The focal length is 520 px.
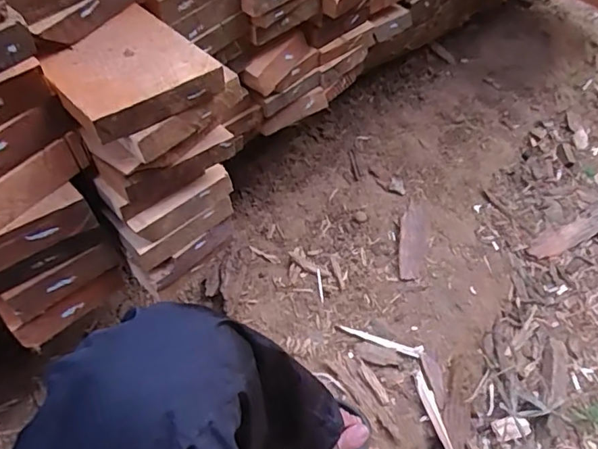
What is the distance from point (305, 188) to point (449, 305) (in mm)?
338

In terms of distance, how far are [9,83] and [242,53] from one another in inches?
12.86

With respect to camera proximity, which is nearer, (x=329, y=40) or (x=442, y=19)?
(x=329, y=40)

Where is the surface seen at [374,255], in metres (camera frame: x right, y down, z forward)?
(0.138, 0.056, 0.949)

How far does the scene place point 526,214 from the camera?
3.552ft

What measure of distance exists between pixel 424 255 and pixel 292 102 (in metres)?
0.381

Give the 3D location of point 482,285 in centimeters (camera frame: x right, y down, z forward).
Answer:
(33.4, 11.0, 94.2)

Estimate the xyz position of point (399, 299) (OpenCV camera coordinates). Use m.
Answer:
(0.172, 0.126, 0.894)

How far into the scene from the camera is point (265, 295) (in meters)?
0.872

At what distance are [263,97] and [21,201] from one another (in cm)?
36.0

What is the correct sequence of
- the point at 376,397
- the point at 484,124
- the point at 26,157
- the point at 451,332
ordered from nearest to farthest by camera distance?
1. the point at 26,157
2. the point at 376,397
3. the point at 451,332
4. the point at 484,124

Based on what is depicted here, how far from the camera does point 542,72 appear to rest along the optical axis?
1267mm

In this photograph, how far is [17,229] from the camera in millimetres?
478

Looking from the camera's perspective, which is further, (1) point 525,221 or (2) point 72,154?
(1) point 525,221

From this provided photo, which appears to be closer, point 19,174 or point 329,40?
point 19,174

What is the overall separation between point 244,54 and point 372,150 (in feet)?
1.524

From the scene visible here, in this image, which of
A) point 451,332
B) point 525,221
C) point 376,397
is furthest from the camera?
point 525,221

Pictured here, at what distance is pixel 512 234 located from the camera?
1046 millimetres

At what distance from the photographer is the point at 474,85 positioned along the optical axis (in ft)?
4.038

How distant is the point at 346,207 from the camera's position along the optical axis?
0.988 meters

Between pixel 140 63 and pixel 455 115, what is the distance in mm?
873

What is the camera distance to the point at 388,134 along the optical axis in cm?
110.7

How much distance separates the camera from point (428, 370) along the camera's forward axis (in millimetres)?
808
